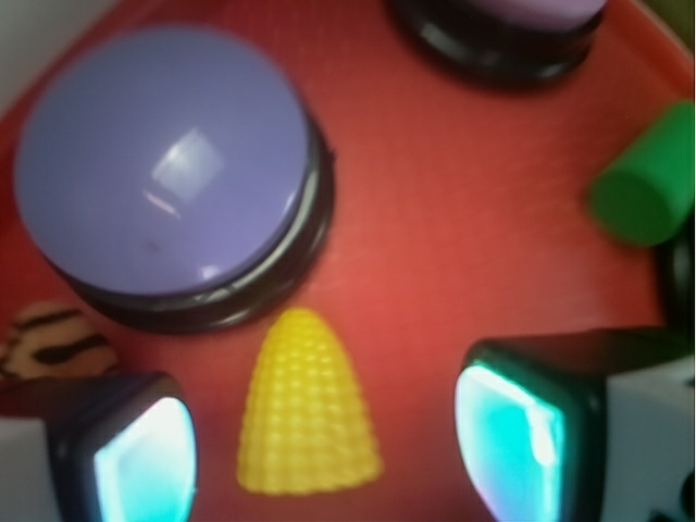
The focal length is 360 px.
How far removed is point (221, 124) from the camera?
0.086 meters

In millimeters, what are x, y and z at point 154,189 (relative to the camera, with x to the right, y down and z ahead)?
(-41, -18, 83)

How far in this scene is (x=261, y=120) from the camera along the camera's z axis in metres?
0.087

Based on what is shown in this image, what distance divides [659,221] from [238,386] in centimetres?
14.0

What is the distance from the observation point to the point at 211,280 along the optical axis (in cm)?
8.3

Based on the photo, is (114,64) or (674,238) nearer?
(114,64)

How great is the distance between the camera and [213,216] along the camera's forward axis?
83mm

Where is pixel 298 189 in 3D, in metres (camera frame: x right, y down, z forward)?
(-0.008, -0.019, 0.088)

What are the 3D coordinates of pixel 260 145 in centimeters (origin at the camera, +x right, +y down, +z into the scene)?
(-1.7, -2.9, 8.6)

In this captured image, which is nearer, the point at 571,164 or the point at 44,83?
the point at 44,83

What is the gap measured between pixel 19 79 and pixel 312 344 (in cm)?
13.9

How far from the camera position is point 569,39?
0.114 meters

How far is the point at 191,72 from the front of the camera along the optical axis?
3.44 inches

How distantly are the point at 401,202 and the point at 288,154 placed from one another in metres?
0.047

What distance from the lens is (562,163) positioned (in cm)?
12.7

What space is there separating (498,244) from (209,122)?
0.315 ft

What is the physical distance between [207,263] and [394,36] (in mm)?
111

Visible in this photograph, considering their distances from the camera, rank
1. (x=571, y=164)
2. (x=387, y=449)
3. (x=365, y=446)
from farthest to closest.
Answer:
(x=571, y=164) > (x=387, y=449) > (x=365, y=446)

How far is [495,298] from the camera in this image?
11.5cm

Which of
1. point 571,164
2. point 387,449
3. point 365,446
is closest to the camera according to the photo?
point 365,446

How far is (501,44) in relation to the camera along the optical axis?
114 millimetres

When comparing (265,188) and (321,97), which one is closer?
(265,188)

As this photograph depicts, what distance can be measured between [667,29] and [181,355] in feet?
0.799
